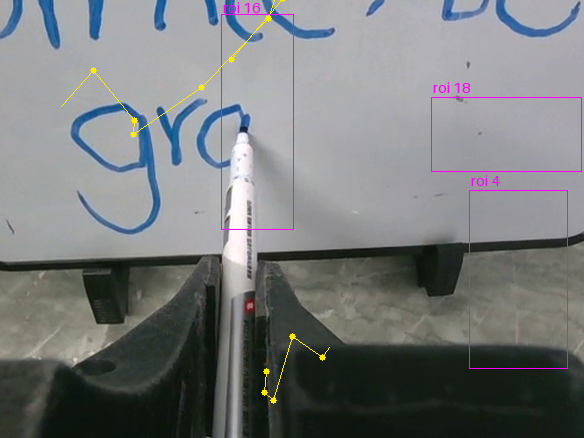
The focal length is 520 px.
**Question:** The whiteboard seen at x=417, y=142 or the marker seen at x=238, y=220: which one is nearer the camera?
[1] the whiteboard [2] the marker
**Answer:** 2

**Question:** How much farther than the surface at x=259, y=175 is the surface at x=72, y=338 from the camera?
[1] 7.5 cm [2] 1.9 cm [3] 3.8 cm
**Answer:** 3

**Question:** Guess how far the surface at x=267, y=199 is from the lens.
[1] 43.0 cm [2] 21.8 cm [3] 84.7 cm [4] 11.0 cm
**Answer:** 2

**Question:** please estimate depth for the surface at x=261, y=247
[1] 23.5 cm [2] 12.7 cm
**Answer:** 1

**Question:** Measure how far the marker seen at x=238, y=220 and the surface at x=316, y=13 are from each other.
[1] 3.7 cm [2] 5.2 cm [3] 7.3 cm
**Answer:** 3

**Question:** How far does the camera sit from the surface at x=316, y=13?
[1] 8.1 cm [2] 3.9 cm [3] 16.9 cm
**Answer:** 3

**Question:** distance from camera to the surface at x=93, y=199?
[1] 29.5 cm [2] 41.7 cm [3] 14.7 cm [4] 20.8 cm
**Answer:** 4

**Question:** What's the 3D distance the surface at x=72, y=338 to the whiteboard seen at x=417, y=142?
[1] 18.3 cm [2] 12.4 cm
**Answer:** 1

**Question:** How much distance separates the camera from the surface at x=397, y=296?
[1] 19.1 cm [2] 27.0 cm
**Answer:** 2

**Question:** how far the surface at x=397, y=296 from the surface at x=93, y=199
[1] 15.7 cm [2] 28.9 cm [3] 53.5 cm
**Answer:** 1

